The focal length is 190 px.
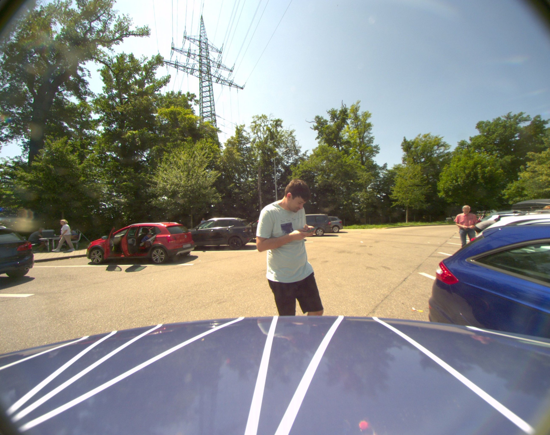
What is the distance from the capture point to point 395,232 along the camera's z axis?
16.7 m

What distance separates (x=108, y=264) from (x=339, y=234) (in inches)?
596

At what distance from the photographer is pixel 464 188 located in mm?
24464

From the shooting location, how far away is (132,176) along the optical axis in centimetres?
2080

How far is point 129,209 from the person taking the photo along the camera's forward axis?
1948cm

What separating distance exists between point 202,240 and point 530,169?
79.5ft

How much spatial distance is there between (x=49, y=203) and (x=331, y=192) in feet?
92.6

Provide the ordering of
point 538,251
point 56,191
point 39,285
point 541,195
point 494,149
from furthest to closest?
1. point 494,149
2. point 541,195
3. point 56,191
4. point 39,285
5. point 538,251

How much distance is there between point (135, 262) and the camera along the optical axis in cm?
790

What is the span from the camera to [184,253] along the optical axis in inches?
290

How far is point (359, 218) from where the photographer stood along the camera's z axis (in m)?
32.6

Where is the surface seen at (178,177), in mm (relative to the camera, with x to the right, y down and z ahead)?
(-8205, -3525, 16280)

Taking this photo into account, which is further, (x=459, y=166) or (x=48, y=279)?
(x=459, y=166)

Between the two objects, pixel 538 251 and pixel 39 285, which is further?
pixel 39 285

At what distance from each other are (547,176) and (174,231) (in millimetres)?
24566

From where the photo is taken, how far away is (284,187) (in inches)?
1091

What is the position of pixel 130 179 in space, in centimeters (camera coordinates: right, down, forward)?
(-1559, -432, 2067)

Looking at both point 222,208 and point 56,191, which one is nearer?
point 56,191

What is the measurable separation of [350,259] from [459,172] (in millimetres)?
27959

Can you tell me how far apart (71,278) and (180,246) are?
3.08 metres

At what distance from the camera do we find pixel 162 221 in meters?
20.4

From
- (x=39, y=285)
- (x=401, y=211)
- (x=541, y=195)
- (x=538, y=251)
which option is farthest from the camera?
(x=401, y=211)

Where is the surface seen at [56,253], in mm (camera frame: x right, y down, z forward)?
(-10830, 1654, 9547)
